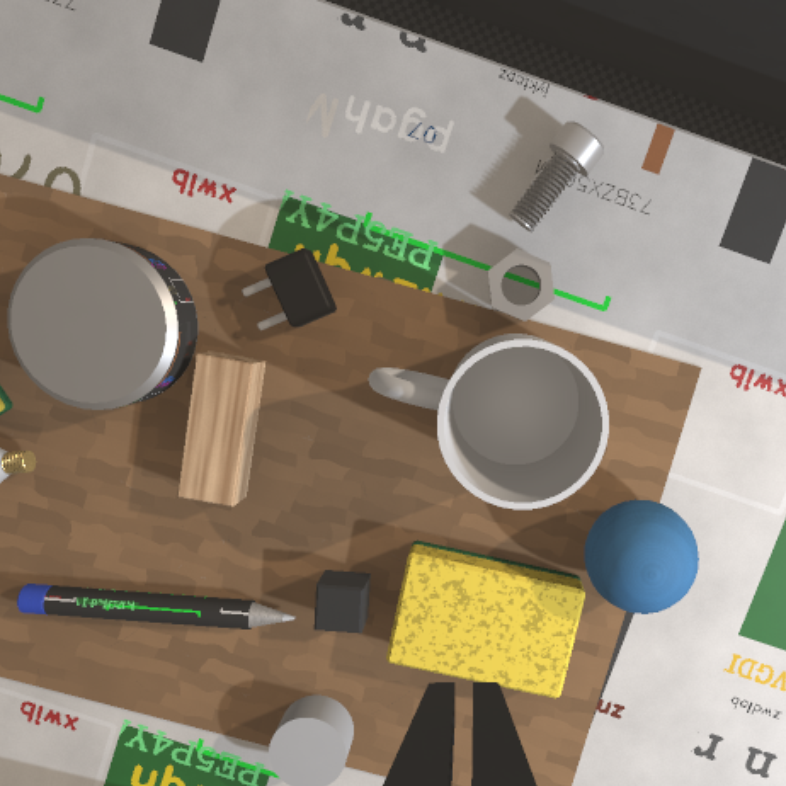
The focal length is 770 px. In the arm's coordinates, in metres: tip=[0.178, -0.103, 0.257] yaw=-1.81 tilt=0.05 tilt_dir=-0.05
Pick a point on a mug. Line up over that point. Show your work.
Mug: pixel (512, 419)
Where the gripper would land: (481, 407)
Offset right in the picture ~ 0.017 m
Offset up in the picture ~ -0.006 m
Picture right, in the arm's axes = (cos(yaw), sin(yaw)) = (cos(-1.81), sin(-1.81)) = (-0.237, -0.972)
Picture up, in the arm's axes = (-sin(yaw), cos(yaw)) = (0.972, -0.237)
Move = offset right * picture right + offset up * picture up = 0.017 * (-0.237, -0.972) + (-0.006) * (0.972, -0.237) = (-0.010, -0.015) m
Target = tip + move = (0.178, -0.103) + (-0.010, -0.015) = (0.168, -0.118) m
Distance to move = sqrt((-0.010)**2 + (-0.015)**2) = 0.018 m
Already lined up (within 0.02 m)? 0.018 < 0.02, so yes
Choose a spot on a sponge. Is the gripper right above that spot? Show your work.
Sponge: pixel (485, 620)
Where the gripper would land: (481, 407)
Offset right in the picture ~ 0.002 m
Offset up in the picture ~ -0.110 m
Picture right, in the arm's axes = (cos(yaw), sin(yaw)) = (cos(-1.81), sin(-1.81)) = (-0.237, -0.972)
Picture up, in the arm's axes = (-sin(yaw), cos(yaw)) = (0.972, -0.237)
Move = offset right * picture right + offset up * picture up = 0.002 * (-0.237, -0.972) + (-0.110) * (0.972, -0.237) = (-0.107, 0.024) m
Target = tip + move = (0.178, -0.103) + (-0.107, 0.024) = (0.071, -0.079) m
Distance to move = sqrt((-0.107)**2 + 0.024**2) = 0.110 m
Lined up (within 0.02 m)? 0.110 >= 0.02, so no
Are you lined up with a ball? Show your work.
Ball: pixel (642, 557)
Where the gripper would land: (481, 407)
Offset right in the picture ~ 0.077 m
Offset up in the picture ~ -0.066 m
Picture right, in the arm's axes = (cos(yaw), sin(yaw)) = (cos(-1.81), sin(-1.81)) = (-0.237, -0.972)
Picture up, in the arm's axes = (-sin(yaw), cos(yaw)) = (0.972, -0.237)
Move = offset right * picture right + offset up * picture up = 0.077 * (-0.237, -0.972) + (-0.066) * (0.972, -0.237) = (-0.082, -0.059) m
Target = tip + move = (0.178, -0.103) + (-0.082, -0.059) = (0.096, -0.162) m
Distance to move = sqrt((-0.082)**2 + (-0.059)**2) = 0.101 m
Lined up (within 0.02 m)? 0.101 >= 0.02, so no
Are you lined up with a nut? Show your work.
Nut: pixel (541, 276)
Where the gripper would land: (481, 407)
Offset right in the picture ~ 0.031 m
Offset up in the picture ~ 0.069 m
Picture right, in the arm's axes = (cos(yaw), sin(yaw)) = (cos(-1.81), sin(-1.81)) = (-0.237, -0.972)
Picture up, in the arm's axes = (-sin(yaw), cos(yaw)) = (0.972, -0.237)
Move = offset right * picture right + offset up * picture up = 0.031 * (-0.237, -0.972) + 0.069 * (0.972, -0.237) = (0.060, -0.046) m
Target = tip + move = (0.178, -0.103) + (0.060, -0.046) = (0.238, -0.149) m
Distance to move = sqrt(0.060**2 + (-0.046)**2) = 0.076 m
Lined up (within 0.02 m)? 0.076 >= 0.02, so no
